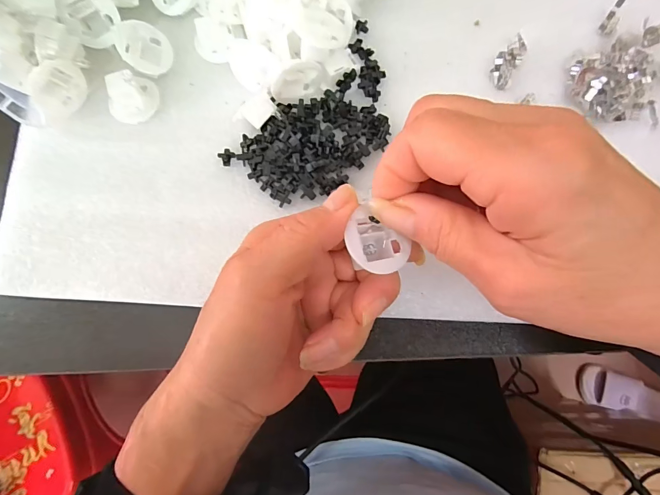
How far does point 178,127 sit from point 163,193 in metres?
0.05

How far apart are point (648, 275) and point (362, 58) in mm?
210

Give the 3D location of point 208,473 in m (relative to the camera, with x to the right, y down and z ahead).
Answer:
(-0.059, 0.110, 0.178)

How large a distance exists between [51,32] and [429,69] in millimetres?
232

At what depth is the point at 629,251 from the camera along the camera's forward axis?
10.9cm

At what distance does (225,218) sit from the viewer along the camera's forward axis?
0.24 meters

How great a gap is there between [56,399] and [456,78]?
2.142 feet

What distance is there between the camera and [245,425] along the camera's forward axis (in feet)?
0.58

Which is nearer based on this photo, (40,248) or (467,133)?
(467,133)

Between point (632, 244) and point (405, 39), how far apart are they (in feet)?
0.70

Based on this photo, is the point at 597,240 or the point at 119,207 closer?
the point at 597,240

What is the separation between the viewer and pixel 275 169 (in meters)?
0.24

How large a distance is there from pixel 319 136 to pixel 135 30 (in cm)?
13.2

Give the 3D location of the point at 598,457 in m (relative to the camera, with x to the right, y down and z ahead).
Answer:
(0.324, 0.254, 0.433)

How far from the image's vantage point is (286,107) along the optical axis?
0.25 m

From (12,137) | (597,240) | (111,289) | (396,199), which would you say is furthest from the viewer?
(12,137)

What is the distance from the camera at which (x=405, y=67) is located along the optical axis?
0.852ft

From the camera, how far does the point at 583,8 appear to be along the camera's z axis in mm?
264

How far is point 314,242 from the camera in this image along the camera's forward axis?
15.8 cm

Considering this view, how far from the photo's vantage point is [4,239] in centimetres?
24.3

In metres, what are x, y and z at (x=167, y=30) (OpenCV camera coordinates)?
(-0.111, -0.148, 0.276)

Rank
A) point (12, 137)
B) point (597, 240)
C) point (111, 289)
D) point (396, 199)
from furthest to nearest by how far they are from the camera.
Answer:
point (12, 137) > point (111, 289) > point (396, 199) > point (597, 240)

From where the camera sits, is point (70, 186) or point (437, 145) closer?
point (437, 145)
